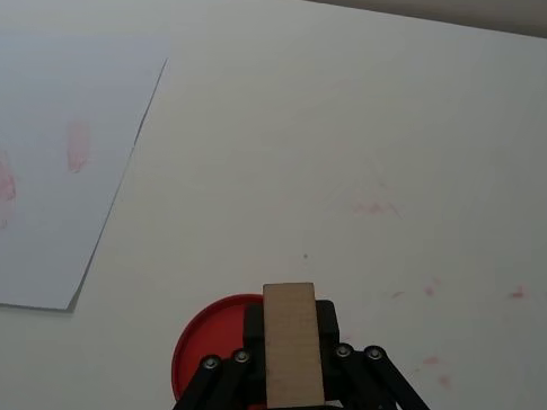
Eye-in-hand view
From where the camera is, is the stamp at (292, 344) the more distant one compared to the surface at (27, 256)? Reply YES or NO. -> NO
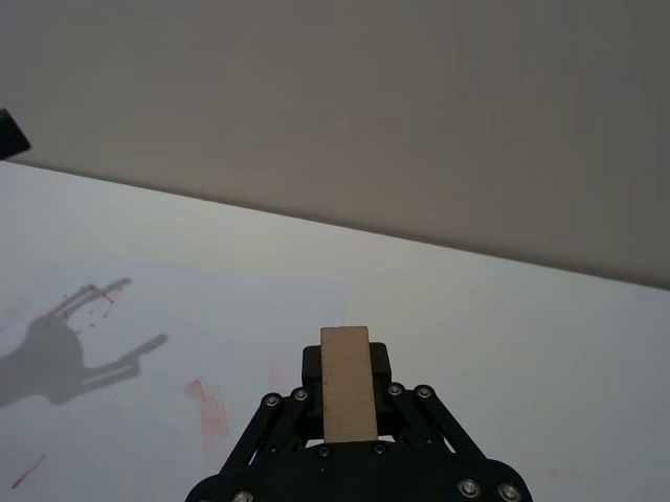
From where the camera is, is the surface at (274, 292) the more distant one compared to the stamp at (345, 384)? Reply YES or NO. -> YES
